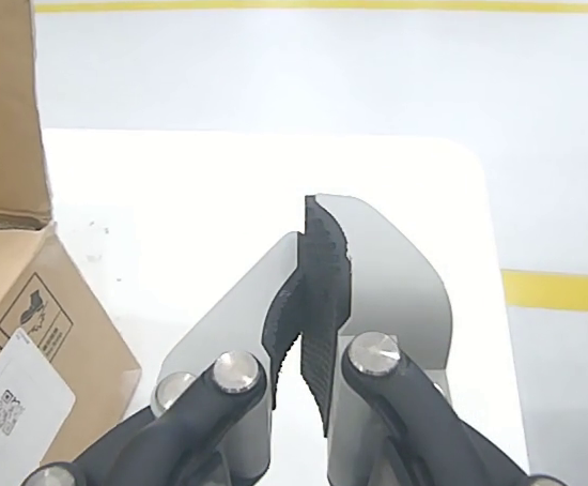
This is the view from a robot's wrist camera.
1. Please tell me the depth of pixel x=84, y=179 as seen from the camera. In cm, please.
54.9 centimeters, roughly.
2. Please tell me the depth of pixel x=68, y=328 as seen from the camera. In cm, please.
29.0 centimeters, roughly.
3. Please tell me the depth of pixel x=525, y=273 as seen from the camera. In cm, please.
116.0 centimeters, roughly.
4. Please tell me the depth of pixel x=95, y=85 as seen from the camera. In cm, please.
183.3 centimeters, roughly.
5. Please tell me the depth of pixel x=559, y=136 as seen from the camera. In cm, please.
147.7 centimeters, roughly.
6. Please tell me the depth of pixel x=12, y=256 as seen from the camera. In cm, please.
25.8 centimeters, roughly.
